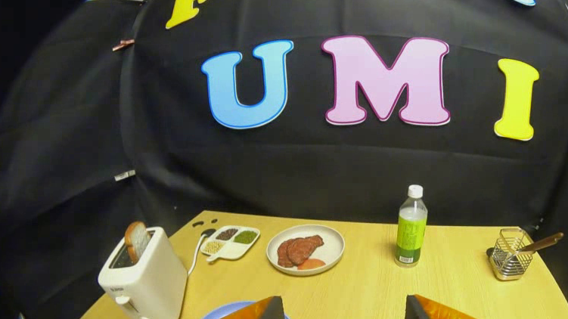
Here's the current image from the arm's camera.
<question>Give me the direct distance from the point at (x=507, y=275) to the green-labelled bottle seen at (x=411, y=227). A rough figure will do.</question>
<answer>27 cm</answer>
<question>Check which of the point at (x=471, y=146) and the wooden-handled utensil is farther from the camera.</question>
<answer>the point at (x=471, y=146)</answer>
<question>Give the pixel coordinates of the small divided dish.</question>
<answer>(x=230, y=243)</answer>
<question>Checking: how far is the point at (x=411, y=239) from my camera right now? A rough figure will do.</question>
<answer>43 cm</answer>
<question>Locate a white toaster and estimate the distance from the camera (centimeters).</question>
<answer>(x=145, y=285), 34 cm</answer>
